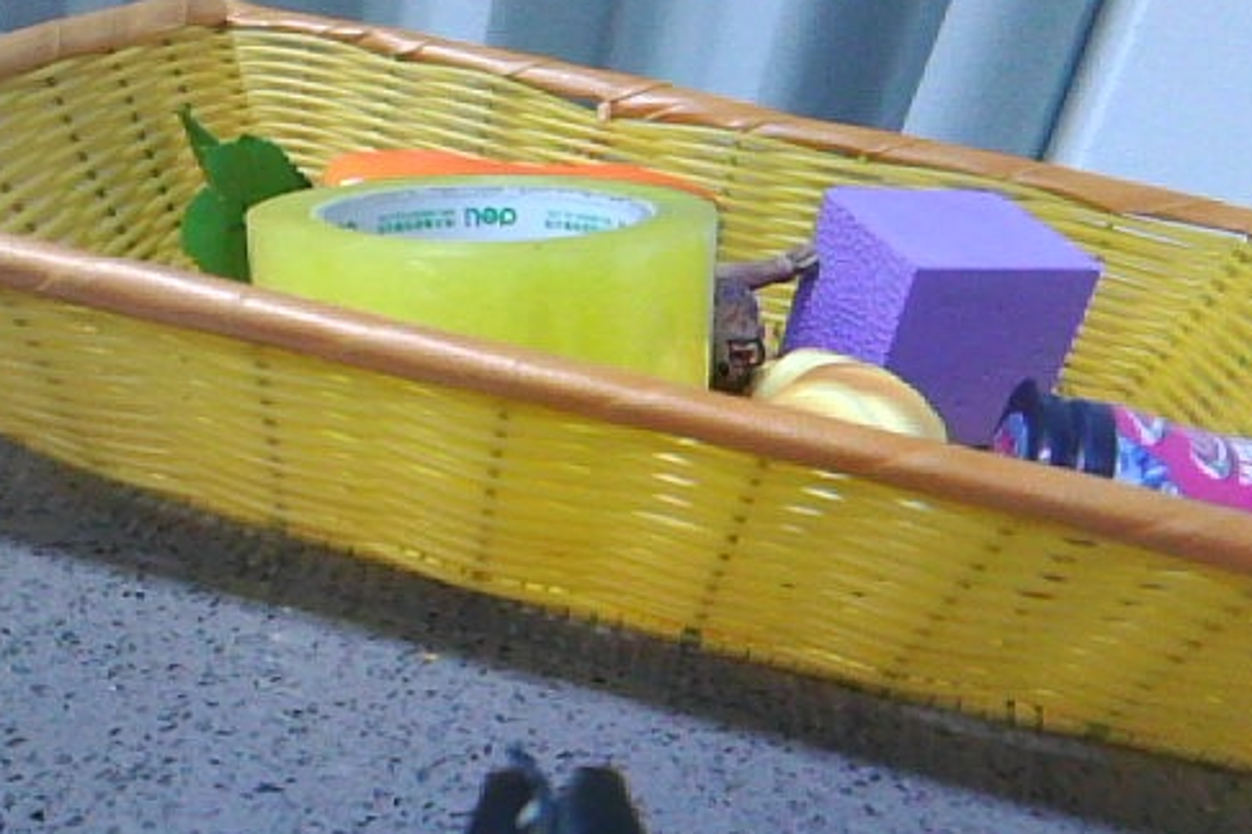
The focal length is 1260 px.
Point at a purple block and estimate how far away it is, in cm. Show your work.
Location: (946, 305)
Endpoints: (818, 235), (1063, 361)
Size in pixels = sqrt((1063 - 818)^2 + (361 - 235)^2) = 276 px
True size ≈ 7.9 cm
Depth = focal length * true size / size in pixels = 1260 * 7.9 / 276 = 36.1 cm
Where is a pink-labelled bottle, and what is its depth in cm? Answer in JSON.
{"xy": [1204, 464], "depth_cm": 27.3}
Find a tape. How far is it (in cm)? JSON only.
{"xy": [485, 274], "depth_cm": 25.1}
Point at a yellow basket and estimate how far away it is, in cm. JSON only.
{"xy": [495, 505], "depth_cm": 23.9}
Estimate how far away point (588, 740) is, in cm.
23.6
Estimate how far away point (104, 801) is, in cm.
20.2
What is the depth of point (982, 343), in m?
0.354
